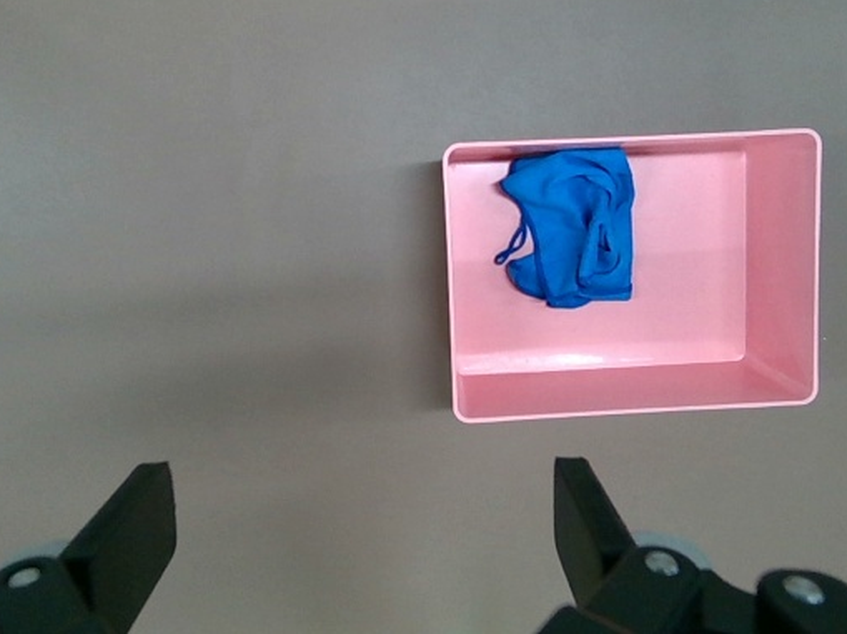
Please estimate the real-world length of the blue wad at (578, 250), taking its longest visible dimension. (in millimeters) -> about 155 mm
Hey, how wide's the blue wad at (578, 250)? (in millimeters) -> about 108 mm
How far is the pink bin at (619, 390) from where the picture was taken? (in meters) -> about 0.616 m
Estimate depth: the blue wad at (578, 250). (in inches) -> about 24.3 in
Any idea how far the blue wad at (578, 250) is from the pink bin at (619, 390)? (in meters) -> about 0.140 m
